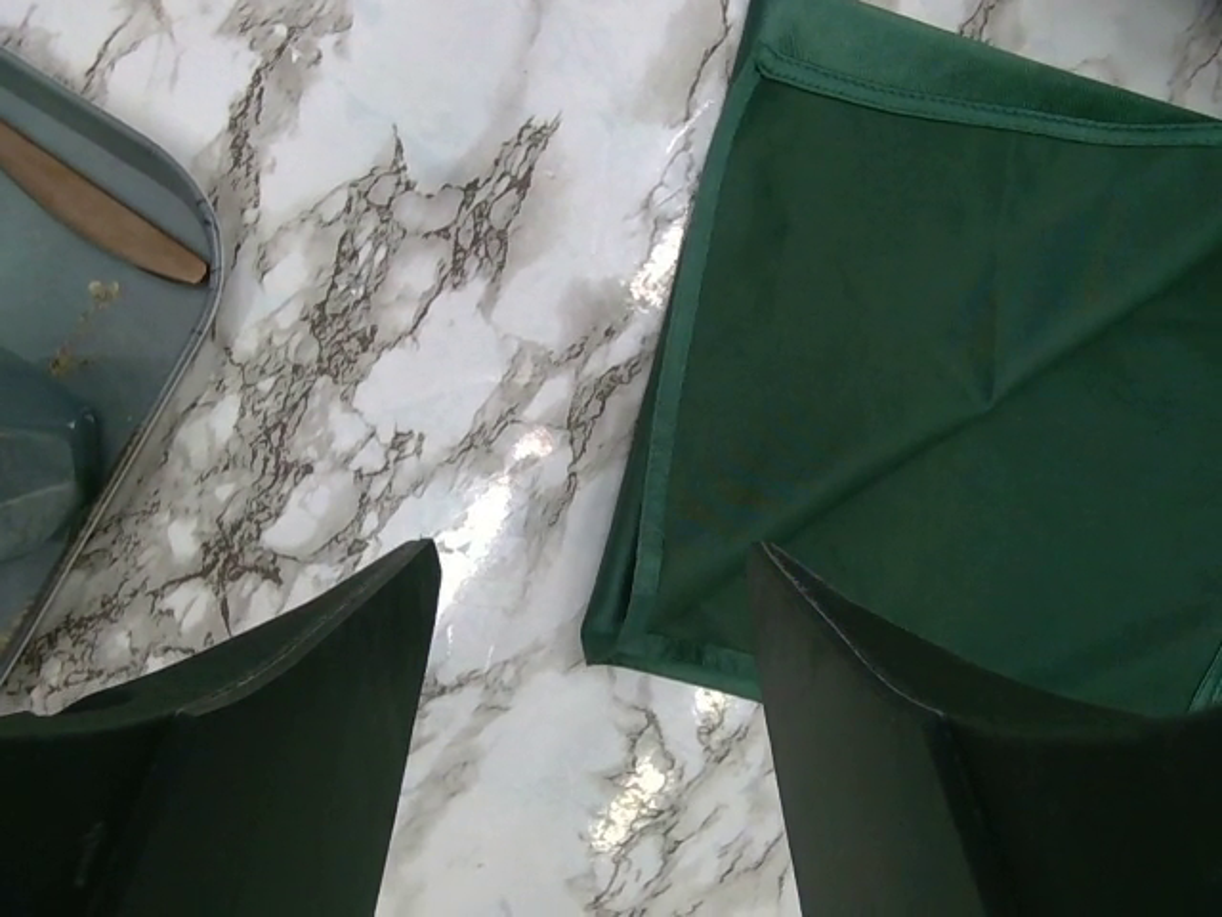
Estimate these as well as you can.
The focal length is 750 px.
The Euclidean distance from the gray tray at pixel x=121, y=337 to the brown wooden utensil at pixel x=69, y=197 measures 5 centimeters.
